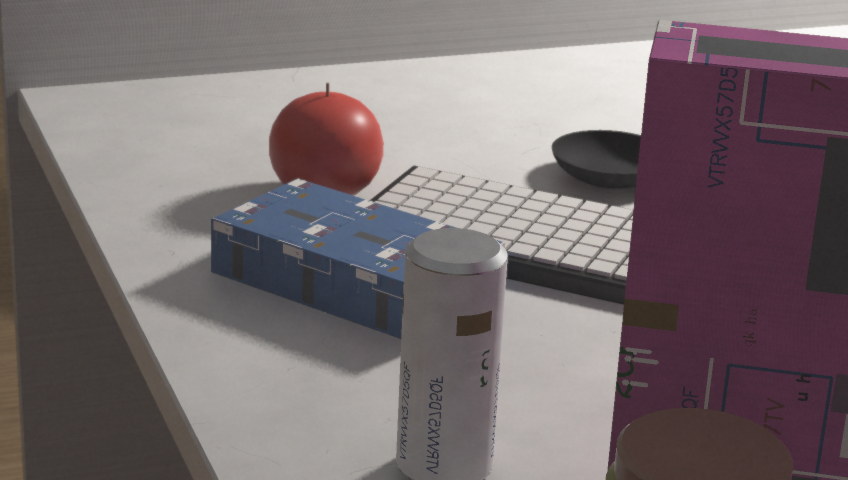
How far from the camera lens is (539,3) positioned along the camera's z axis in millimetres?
1652

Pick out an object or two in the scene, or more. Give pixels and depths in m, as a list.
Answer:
- can [450, 354]: 0.918 m

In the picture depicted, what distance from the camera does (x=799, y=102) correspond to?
76.8cm

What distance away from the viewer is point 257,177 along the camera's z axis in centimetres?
134.9

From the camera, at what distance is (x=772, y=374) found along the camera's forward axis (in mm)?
820

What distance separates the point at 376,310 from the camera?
1119mm

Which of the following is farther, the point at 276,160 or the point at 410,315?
the point at 276,160

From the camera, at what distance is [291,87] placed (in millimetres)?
1540

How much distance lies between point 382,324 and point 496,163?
0.312 metres

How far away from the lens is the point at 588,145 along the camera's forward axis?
4.619 feet

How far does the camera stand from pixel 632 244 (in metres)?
0.808

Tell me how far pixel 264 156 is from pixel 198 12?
0.685 ft

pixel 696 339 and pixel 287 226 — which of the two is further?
pixel 287 226

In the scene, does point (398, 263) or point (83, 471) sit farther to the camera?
point (83, 471)

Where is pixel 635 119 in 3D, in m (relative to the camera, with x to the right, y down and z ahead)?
(0.178, -0.102, 1.505)

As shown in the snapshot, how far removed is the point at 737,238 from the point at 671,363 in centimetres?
7.0

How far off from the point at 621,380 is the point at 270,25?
804mm

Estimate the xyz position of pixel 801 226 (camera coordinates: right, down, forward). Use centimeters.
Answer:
(16.7, -0.6, 79.0)
